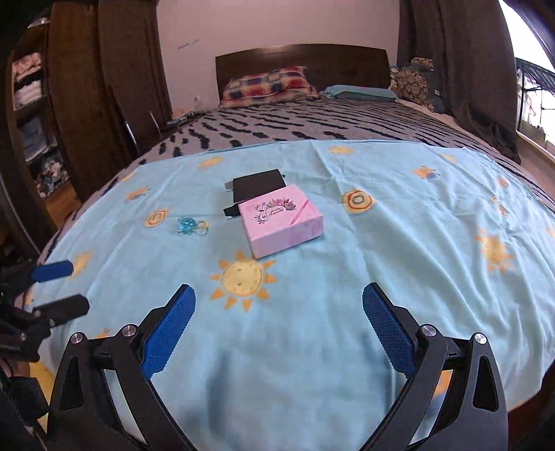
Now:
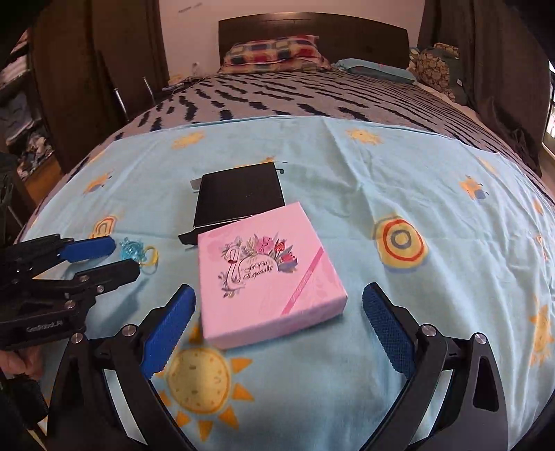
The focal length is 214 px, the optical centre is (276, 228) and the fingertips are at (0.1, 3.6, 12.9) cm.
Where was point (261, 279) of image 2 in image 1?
[278, 214]
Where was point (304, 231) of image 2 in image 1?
[298, 195]
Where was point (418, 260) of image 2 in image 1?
[368, 207]
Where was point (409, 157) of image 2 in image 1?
[373, 159]
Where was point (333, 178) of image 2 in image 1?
[316, 176]
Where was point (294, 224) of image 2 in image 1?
[292, 193]
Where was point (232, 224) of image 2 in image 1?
[258, 197]
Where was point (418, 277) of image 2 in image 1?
[369, 215]
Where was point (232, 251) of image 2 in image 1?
[261, 207]
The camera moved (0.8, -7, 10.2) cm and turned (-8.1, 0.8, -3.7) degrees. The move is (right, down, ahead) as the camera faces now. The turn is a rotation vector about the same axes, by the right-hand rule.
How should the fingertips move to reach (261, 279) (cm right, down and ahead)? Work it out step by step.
Same point in image 1: (278, 214)
Lens distortion: small
Without the rotation = (278, 214) rotated by (8.1, -0.8, 3.7) degrees = (277, 183)
Shift in y = 183 − 279 = -96 px
Pixels from centre = 183 − 228 = -45 px
Depth = (focal length × move down − pixels from centre × move ahead) / shift = (214 × (-7) − (-45) × 10.2) / (-96) = (-1498 − (-459)) / (-96) = -1039 / (-96) = 10.8 cm
Right of the camera = (x − centre x) × depth / focal length = (261 − 276) × 10.8 / 214 = -0.8 cm
Down from the camera = (y − centre y) × depth / focal length = (279 − 228) × 10.8 / 214 = 2.6 cm
From the fingertips = (right, down, depth) − fingertips = (-0.8, 2.6, 10.8) − (0.1, 3.6, 12.9) = (-0.9, -1.0, -2.1) cm
Is that point where the fingertips would close? maybe
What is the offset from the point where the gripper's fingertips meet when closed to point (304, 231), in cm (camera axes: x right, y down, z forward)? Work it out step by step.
Same point in image 1: (298, 195)
Lens distortion: small
Without the rotation = (298, 195) rotated by (8.1, -0.8, 3.7) degrees = (299, 165)
Shift in y = 165 − 231 = -66 px
Pixels from centre = 165 − 228 = -63 px
Depth = (focal length × move down − pixels from centre × move ahead) / shift = (214 × (-7) − (-63) × 10.2) / (-66) = (-1498 − (-642.6)) / (-66) = -855.4 / (-66) = 13.0 cm
Right of the camera = (x − centre x) × depth / focal length = (304 − 276) × 13.0 / 214 = 1.7 cm
Down from the camera = (y − centre y) × depth / focal length = (231 − 228) × 13.0 / 214 = 0.2 cm
From the fingertips = (right, down, depth) − fingertips = (1.7, 0.2, 13.0) − (0.1, 3.6, 12.9) = (1.6, -3.4, 0.1) cm
Is that point where the fingertips would close? no
